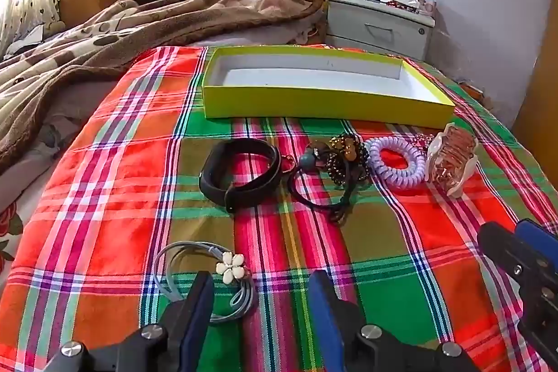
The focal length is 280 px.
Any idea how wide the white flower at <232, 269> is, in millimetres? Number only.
15
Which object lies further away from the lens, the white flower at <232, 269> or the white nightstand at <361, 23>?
white nightstand
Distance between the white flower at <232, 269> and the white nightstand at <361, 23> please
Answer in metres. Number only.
1.013
